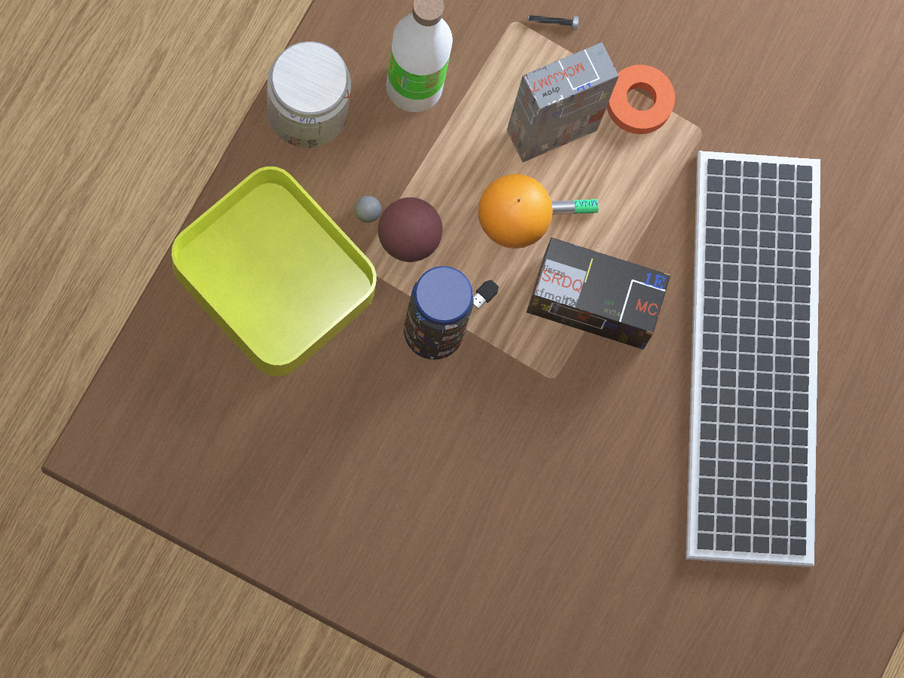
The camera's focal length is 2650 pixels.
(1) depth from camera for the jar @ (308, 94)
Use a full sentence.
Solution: From the viewpoint of this photo, the jar @ (308, 94) is 2.67 m away.
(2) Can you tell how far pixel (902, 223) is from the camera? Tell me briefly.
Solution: The image puts pixel (902, 223) at a depth of 2.80 m.
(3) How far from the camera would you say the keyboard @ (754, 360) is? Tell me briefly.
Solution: The keyboard @ (754, 360) appears at a camera distance of 2.73 m.
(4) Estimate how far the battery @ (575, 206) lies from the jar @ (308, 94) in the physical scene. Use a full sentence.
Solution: A string stretched from the jar @ (308, 94) to the battery @ (575, 206) would measure 0.31 m.
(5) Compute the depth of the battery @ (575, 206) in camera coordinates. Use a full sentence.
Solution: The image puts the battery @ (575, 206) at a depth of 2.76 m.
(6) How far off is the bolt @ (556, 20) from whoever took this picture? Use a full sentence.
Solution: In this image, the depth of the bolt @ (556, 20) is roughly 2.81 m.
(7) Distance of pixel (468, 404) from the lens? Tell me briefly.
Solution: The z-distance from the camera to pixel (468, 404) is 2.71 m.
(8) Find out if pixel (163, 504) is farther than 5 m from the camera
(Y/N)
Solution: N
